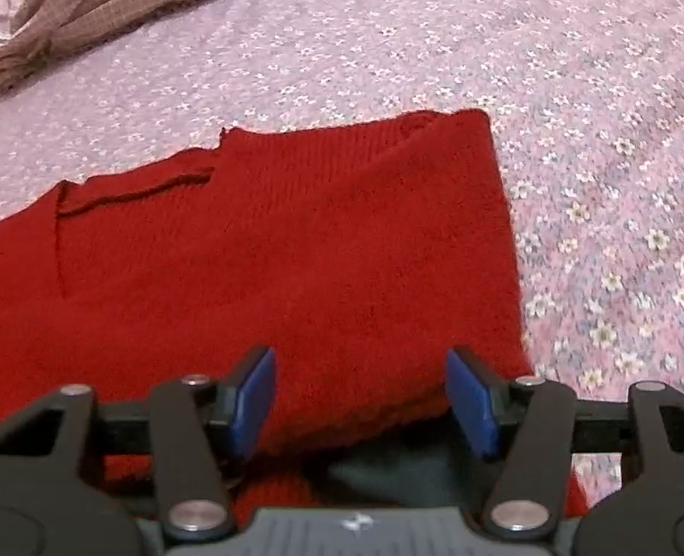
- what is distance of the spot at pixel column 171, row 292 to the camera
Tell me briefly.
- Looks like 10.1 in.
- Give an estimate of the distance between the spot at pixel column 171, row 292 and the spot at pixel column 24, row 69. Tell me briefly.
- About 22.6 in.
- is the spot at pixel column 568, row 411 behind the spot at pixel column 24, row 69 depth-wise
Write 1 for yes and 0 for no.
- 0
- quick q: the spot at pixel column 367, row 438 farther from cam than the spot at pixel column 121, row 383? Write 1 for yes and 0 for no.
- 0
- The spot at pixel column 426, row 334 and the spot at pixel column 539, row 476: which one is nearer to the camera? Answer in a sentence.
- The closer one is the spot at pixel column 539, row 476.
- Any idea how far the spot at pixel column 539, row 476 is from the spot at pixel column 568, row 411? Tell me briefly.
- Approximately 0.9 in.
